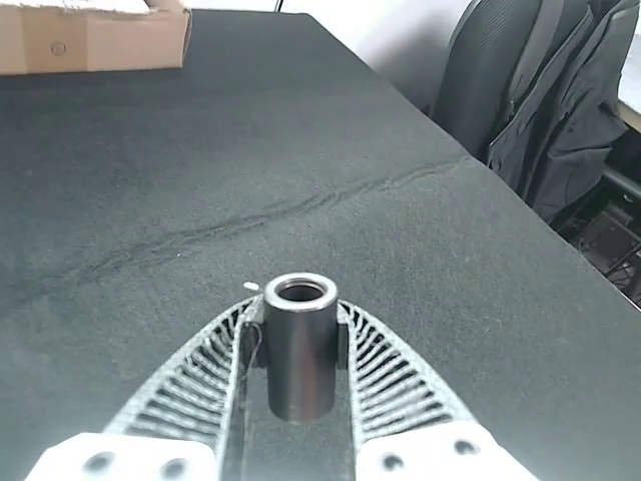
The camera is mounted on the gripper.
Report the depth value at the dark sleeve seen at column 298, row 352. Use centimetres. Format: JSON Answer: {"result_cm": 12.0}
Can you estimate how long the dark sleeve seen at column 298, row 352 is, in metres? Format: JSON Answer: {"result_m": 0.041}
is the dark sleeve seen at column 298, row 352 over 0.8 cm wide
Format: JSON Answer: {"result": true}
